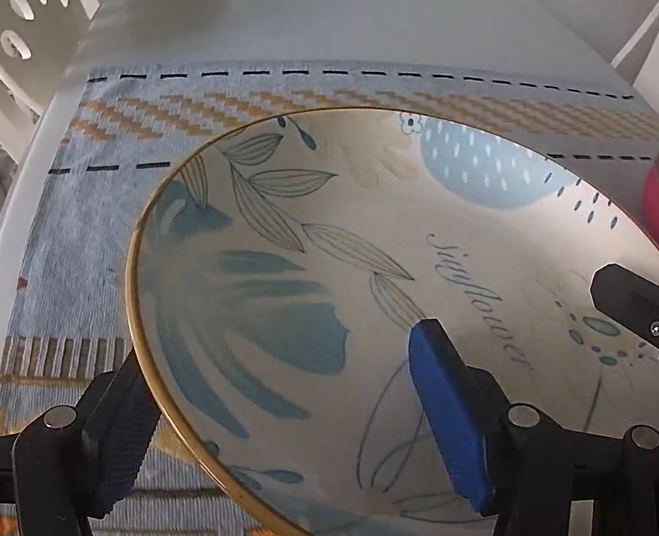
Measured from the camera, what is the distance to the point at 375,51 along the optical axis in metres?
0.44

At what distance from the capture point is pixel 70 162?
28.6cm

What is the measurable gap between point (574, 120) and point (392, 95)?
219mm

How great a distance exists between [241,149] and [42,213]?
0.18 meters

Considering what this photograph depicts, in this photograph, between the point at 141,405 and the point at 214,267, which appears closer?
the point at 141,405

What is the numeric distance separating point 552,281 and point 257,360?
0.429 ft

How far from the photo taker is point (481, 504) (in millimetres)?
70

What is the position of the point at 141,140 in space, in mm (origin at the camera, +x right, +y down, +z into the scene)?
(-144, -96, 310)

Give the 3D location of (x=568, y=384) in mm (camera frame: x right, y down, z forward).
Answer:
(89, 45, 146)

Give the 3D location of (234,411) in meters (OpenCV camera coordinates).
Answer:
(-0.024, 0.038, 0.109)

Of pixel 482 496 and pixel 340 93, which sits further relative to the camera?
pixel 340 93

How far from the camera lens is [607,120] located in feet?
1.44

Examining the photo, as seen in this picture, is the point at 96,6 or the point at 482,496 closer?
the point at 482,496

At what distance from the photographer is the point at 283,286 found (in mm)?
150

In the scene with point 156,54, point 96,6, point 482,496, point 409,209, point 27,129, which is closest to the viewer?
point 482,496

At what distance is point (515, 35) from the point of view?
0.54 m

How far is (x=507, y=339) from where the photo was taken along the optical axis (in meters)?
0.16

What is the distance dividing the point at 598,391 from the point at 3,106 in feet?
1.57

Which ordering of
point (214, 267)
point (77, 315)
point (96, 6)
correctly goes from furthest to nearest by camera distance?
point (96, 6) → point (77, 315) → point (214, 267)

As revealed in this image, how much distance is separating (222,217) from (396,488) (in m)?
0.10

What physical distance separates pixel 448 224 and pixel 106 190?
0.23 m

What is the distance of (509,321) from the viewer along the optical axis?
167 mm

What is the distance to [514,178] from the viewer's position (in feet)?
0.64
